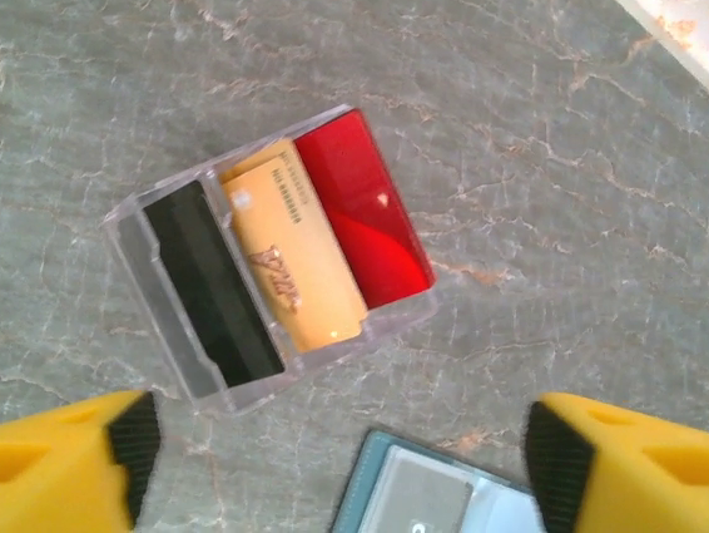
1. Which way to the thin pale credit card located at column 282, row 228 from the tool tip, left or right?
Left.
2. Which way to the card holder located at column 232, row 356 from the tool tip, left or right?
Left.
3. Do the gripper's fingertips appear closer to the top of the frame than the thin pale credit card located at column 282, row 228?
No.
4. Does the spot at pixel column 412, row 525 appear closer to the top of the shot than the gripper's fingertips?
No.
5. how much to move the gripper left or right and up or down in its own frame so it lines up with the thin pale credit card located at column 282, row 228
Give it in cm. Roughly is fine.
3 centimetres left, 2 centimetres down.
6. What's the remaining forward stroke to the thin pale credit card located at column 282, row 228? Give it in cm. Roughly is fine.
13 centimetres.
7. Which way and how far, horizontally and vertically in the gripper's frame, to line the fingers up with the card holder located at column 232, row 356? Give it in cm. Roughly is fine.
5 centimetres left, 7 centimetres down.
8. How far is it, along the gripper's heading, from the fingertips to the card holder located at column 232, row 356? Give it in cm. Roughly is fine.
10 centimetres.
